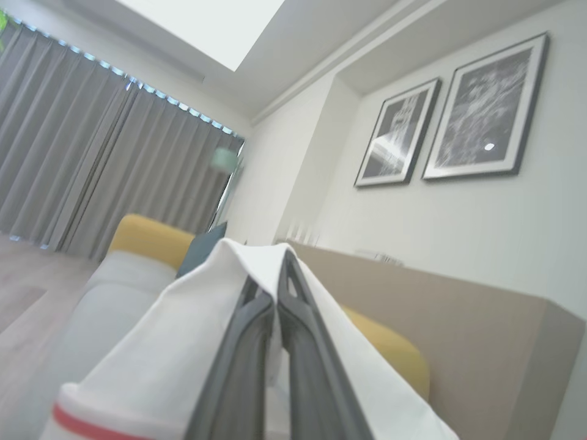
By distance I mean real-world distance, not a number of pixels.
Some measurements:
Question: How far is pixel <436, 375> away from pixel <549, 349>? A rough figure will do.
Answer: roughly 1 ft

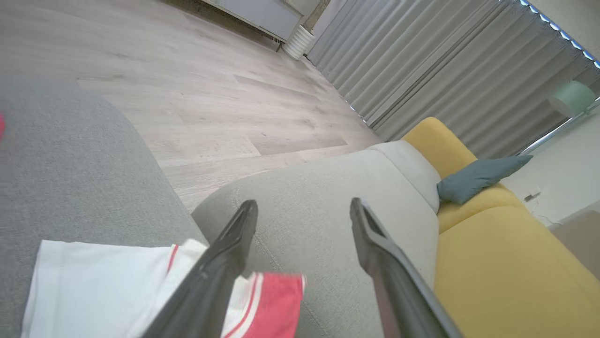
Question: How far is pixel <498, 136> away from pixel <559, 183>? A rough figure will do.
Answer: roughly 5 ft

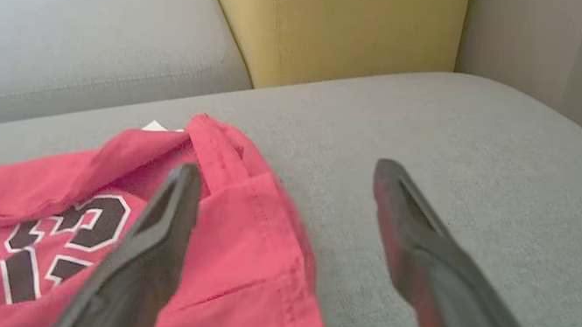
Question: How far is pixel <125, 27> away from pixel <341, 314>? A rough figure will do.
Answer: roughly 2 ft

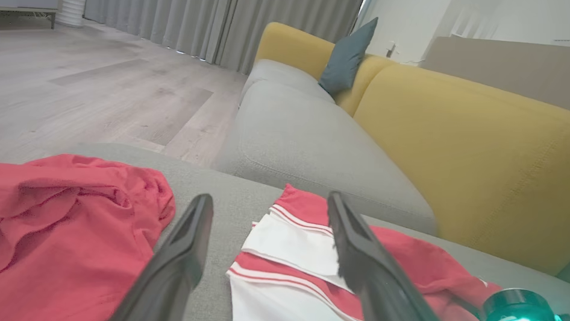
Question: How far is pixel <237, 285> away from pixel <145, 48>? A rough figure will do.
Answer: roughly 11 ft

